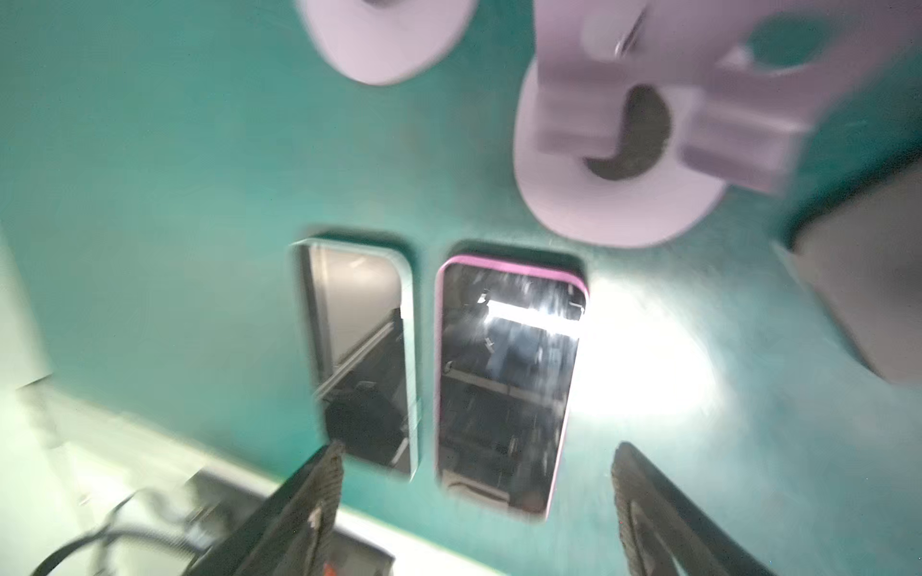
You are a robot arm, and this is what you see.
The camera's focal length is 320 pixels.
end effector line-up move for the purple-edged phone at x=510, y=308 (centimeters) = 1.9 to the right, 0.1 up
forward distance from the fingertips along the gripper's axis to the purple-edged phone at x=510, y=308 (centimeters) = 7.7
